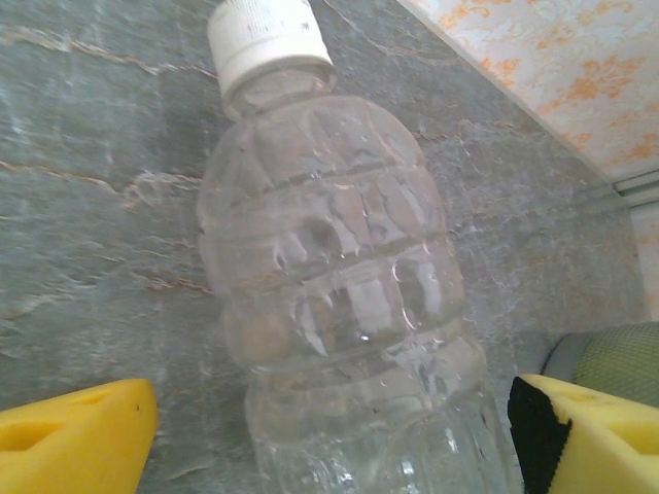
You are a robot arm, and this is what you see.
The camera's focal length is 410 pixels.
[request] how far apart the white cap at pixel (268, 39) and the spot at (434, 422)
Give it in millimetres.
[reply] 93
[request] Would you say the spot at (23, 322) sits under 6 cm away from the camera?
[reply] No.
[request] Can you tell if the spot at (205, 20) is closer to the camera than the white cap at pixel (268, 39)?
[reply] No.
